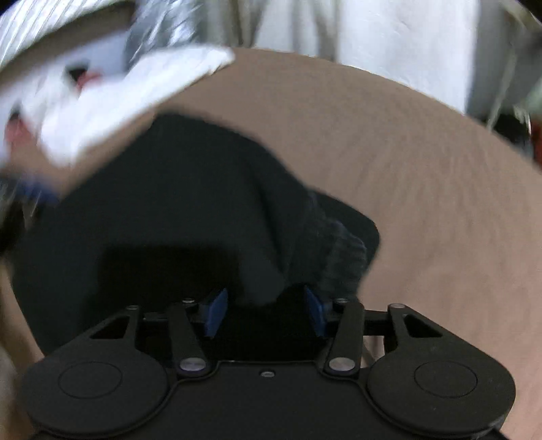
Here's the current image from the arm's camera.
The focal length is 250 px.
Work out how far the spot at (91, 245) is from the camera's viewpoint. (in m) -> 0.150
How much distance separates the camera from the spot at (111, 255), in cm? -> 14.9
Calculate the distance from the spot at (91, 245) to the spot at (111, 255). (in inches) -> 0.8
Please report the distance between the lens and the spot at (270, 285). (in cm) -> 14.1
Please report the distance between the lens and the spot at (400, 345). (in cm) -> 6.2
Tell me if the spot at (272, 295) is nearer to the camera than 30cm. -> yes
